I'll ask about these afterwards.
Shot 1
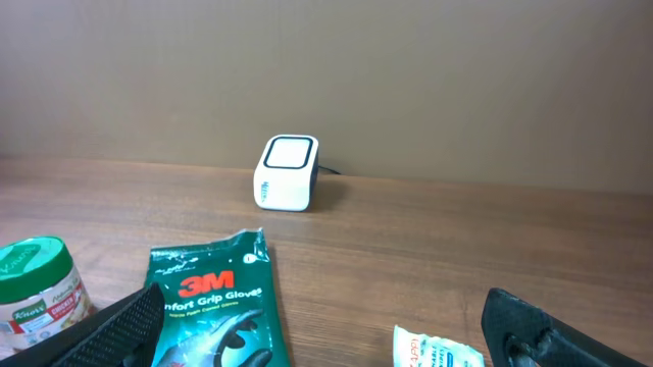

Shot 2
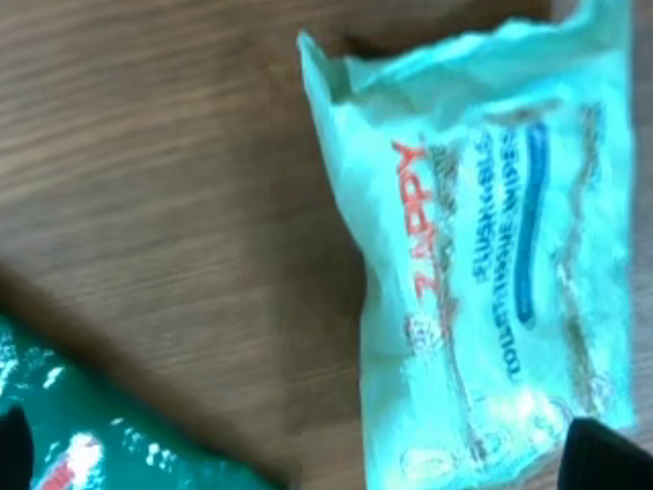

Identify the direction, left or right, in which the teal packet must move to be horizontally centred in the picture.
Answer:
left
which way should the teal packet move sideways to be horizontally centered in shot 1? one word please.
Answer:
right
